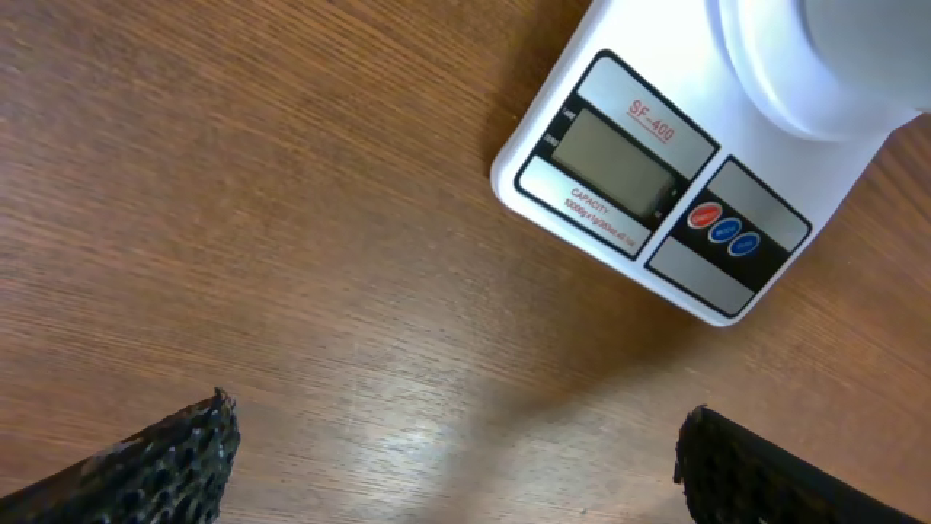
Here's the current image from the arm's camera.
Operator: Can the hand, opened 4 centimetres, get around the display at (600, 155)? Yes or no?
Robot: Yes.
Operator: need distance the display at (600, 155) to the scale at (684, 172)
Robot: 4.0 centimetres or so.
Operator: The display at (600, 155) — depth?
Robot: That's 17.5 centimetres.
